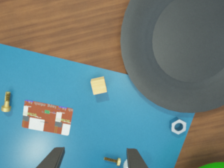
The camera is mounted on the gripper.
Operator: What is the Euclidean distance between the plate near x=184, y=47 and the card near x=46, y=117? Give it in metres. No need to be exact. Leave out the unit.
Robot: 0.27
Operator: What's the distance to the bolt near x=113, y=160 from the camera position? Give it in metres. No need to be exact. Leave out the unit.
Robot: 0.36
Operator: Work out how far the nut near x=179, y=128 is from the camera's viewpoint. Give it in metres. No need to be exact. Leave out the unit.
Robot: 0.36
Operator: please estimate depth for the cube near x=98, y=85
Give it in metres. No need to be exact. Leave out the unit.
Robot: 0.32
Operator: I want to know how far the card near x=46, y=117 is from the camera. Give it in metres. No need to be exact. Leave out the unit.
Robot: 0.35
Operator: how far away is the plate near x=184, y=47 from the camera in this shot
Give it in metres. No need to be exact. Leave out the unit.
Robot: 0.33
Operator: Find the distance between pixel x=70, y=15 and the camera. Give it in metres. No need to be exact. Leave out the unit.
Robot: 0.31
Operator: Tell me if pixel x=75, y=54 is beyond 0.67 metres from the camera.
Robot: no
